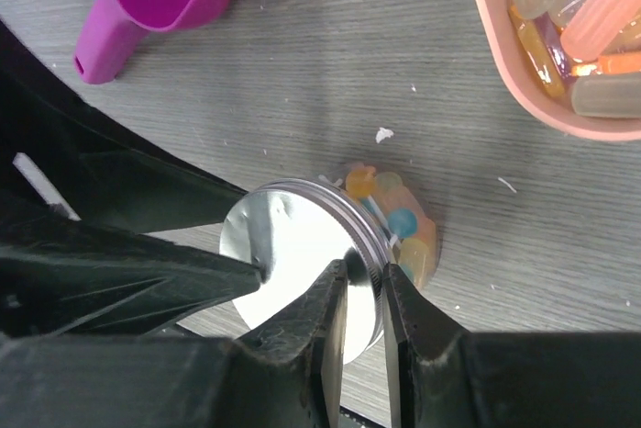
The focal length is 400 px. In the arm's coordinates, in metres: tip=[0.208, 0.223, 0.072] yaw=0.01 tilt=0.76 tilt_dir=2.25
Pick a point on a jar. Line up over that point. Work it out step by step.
Jar: at (346, 215)
Spot straight below the gripper: (396, 250)
Offset right in the image ≈ -0.010 m
Offset up in the image ≈ 0.020 m
Image right, in the arm's axes = (cos(yaw), sin(yaw)) = (cos(0.01), sin(0.01)) = (1.000, 0.010)
Image up, in the arm's axes = (-sin(yaw), cos(yaw)) = (-0.010, 1.000)
Move = offset right × image right + offset up × image up = -0.010 × (1.000, 0.010) + 0.020 × (-0.010, 1.000) = (-0.010, 0.020) m
New position = tip + move = (0.208, 0.223) + (-0.010, 0.020) = (0.198, 0.243) m
Distance to move = √((-0.010)² + 0.020²) = 0.022 m
Lined up before the move (within 0.02 m)? 0.022 ≥ 0.02, so no
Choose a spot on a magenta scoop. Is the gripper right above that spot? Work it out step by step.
Magenta scoop: at (121, 21)
Spot straight below the gripper: (396, 250)
Offset right in the image ≈ -0.167 m
Offset up in the image ≈ 0.104 m
Image right, in the arm's axes = (cos(yaw), sin(yaw)) = (cos(0.01), sin(0.01)) = (1.000, 0.010)
Image up, in the arm's axes = (-sin(yaw), cos(yaw)) = (-0.010, 1.000)
Move = offset right × image right + offset up × image up = -0.167 × (1.000, 0.010) + 0.104 × (-0.010, 1.000) = (-0.168, 0.102) m
New position = tip + move = (0.208, 0.223) + (-0.168, 0.102) = (0.040, 0.325) m
Distance to move = √((-0.168)² + 0.102²) = 0.197 m
Lined up (within 0.02 m)? 0.197 ≥ 0.02, so no
